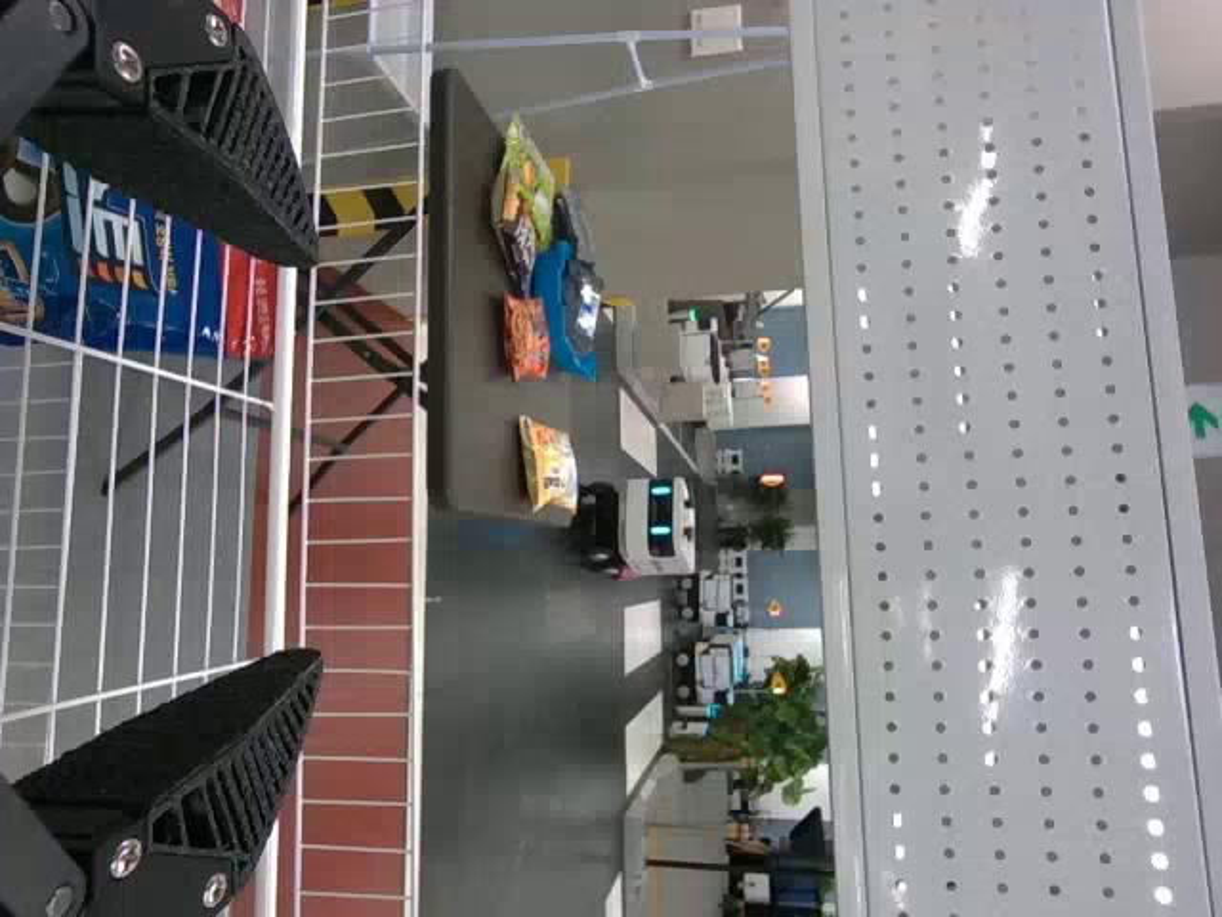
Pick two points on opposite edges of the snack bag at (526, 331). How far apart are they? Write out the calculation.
True size ≈ 14.8 cm
Edges: (526, 300), (526, 375)
Size in the image = 375 − 300 = 75 px
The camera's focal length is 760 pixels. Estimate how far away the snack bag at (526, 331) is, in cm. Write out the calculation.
Distance = focal length × true size / size in the image = 760 × 14.8 / 75 = 150.0 cm
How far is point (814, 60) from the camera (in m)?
0.448
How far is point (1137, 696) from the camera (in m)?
0.373
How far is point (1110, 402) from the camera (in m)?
0.393
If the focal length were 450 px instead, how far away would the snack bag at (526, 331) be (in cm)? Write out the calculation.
Distance = focal length × true size / size in the image = 450 × 14.8 / 75 = 88.8 cm
